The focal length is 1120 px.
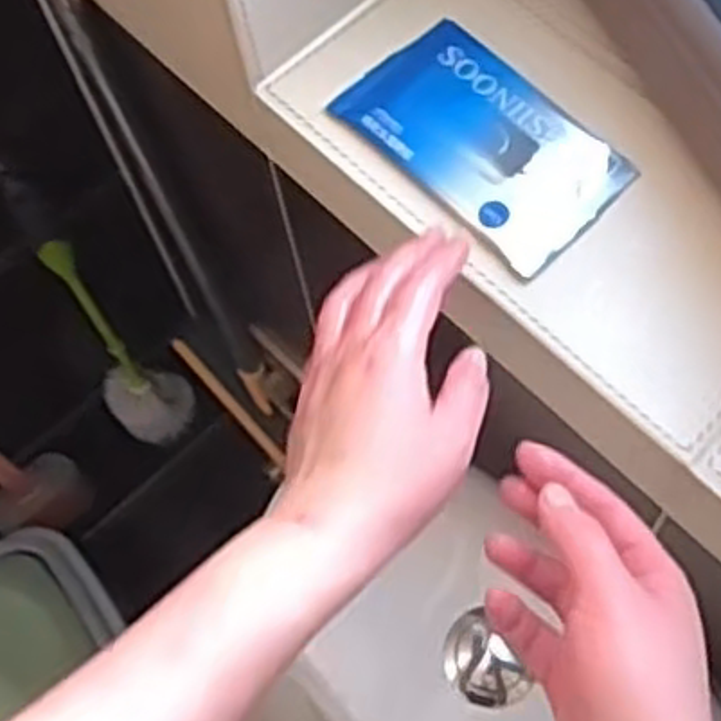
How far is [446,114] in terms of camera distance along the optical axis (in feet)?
1.901

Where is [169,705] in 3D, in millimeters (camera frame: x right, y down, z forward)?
(-59, 109, 385)

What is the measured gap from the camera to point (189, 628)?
401 millimetres

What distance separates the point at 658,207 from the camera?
23.19 inches

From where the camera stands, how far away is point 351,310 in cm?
49.8

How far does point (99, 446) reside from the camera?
1.312 m

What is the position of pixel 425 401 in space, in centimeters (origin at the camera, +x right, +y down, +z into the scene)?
(2.7, 1.6, 45.9)

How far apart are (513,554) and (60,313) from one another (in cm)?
79.2

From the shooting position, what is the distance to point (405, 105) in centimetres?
58.4

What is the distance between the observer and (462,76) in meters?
0.583

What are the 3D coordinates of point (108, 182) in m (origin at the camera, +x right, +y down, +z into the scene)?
(-0.232, -0.169, 1.073)

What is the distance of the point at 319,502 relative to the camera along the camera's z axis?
0.435m

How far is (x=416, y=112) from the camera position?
58.2 cm

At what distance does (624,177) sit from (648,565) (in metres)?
0.212

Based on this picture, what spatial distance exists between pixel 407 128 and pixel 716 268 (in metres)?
0.177
